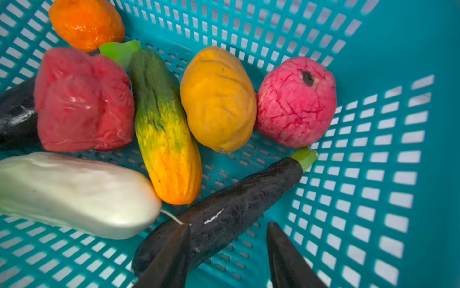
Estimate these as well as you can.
> If the picture were reflected across its vertical centre line, is the dark eggplant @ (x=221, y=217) then to the right or left of the pink fruit @ (x=297, y=94)?
A) right
B) left
A) right
> Reading the picture as a north-up map, is the dark eggplant further south than the red pepper @ (x=82, y=92)?
A) yes
B) no
A) yes
> Moving a pointer rightward across the image, is the red pepper @ (x=82, y=92) reached after the dark eggplant?
A) yes
B) no
B) no
> If a plate must go to the left of both the pink fruit @ (x=297, y=94) and the red pepper @ (x=82, y=92) in the image, which one must it go beside, the red pepper @ (x=82, y=92) or the pink fruit @ (x=297, y=94)?
A) the red pepper
B) the pink fruit
A) the red pepper
